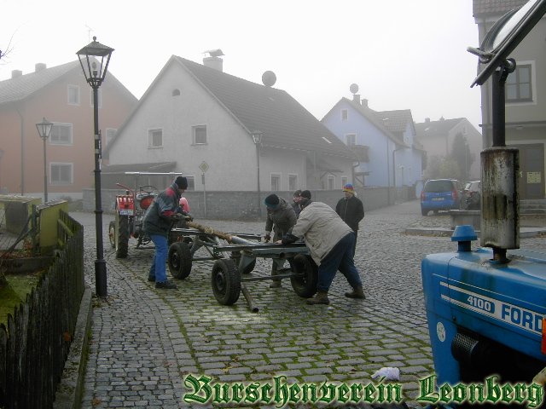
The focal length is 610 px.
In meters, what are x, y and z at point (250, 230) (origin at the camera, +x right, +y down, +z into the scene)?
(-0.78, 0.90, 21.03)

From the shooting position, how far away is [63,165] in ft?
140

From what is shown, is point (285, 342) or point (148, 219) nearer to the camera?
point (285, 342)

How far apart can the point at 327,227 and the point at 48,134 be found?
21.2m

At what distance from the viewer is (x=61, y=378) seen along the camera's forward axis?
4.44 meters

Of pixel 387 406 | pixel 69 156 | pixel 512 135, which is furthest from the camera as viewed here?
pixel 69 156

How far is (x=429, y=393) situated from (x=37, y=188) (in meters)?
41.1

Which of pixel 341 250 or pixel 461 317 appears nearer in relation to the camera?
pixel 461 317

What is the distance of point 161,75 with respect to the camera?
34938 millimetres

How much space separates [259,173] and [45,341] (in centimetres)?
2759

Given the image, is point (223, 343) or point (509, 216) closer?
point (509, 216)

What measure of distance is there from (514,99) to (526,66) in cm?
139

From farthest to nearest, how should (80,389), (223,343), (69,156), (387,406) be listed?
(69,156), (223,343), (80,389), (387,406)

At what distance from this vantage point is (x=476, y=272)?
9.17 ft

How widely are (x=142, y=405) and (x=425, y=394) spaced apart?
236 centimetres

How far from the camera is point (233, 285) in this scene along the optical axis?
8.12m

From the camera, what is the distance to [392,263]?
41.4 ft

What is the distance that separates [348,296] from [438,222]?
631 inches

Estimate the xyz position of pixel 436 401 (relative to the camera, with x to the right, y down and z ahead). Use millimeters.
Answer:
(825, 997, 3059)

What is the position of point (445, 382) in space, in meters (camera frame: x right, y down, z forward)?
(0.89, 0.91, 3.11)

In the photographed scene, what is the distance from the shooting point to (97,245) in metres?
8.91

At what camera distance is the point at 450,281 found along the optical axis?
119 inches

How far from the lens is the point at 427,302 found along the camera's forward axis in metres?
3.29
